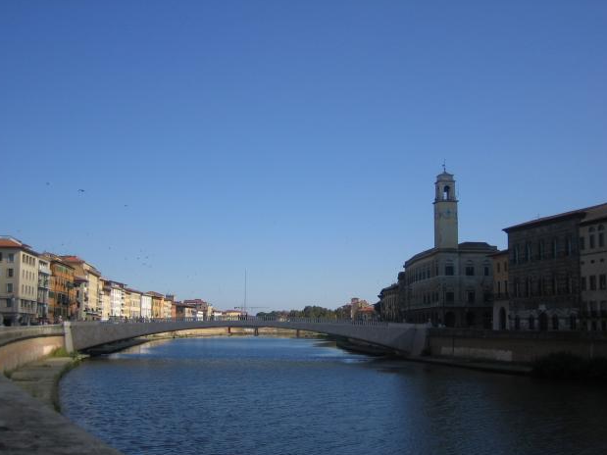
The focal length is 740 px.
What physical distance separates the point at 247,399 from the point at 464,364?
27.2 metres

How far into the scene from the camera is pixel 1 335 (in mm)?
47623

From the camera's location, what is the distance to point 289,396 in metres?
43.1

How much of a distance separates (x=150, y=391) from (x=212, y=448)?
19.1m

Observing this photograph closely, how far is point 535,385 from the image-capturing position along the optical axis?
4680 cm

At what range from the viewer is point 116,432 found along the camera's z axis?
97.2 ft

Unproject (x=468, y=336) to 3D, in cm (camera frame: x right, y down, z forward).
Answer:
(1502, 997, 6721)

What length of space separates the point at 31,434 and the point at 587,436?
2320cm

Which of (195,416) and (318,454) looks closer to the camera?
(318,454)

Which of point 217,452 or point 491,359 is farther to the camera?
point 491,359

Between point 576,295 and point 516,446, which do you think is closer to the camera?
point 516,446

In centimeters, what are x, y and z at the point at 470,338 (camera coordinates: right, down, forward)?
(1512, 1009, 6683)

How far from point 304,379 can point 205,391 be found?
1068 cm

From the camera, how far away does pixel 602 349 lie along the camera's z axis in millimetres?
48575

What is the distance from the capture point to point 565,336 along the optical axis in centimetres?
5208

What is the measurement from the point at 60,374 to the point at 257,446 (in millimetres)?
27796

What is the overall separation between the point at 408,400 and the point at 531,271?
33.7m

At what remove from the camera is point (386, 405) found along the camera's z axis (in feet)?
130

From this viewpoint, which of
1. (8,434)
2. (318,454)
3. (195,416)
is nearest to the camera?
(8,434)

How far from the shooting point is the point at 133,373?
191ft

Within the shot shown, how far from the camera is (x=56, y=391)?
132 ft

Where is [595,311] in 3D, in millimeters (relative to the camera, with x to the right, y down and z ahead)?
(23838, 6840, 60100)

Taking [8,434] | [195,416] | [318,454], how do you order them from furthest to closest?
[195,416]
[318,454]
[8,434]
